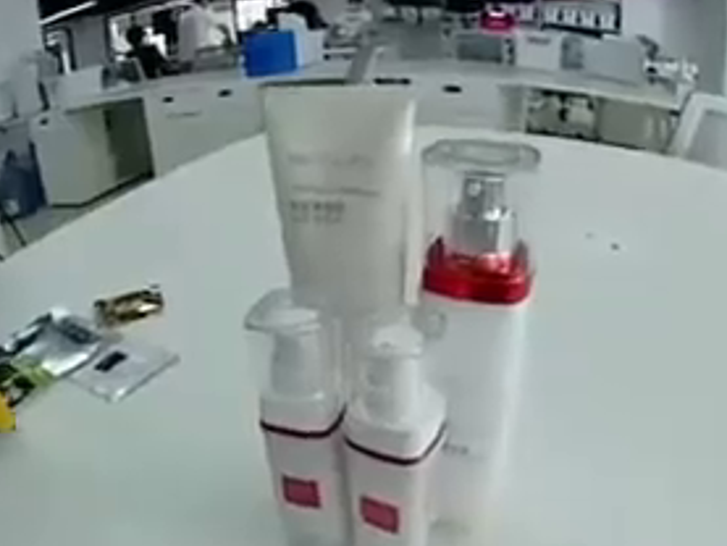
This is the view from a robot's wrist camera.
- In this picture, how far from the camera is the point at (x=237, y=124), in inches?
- Roughly 108.8 in.
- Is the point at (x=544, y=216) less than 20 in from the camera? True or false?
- False
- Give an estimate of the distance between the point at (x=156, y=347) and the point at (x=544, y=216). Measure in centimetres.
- Roughly 44.6 cm in a straight line.
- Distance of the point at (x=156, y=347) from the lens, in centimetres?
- Roughly 39.9 cm from the viewpoint.
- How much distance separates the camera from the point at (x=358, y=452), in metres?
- Depth: 0.176 m.
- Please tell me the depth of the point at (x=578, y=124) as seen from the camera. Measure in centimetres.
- I'd say 428.2 cm.
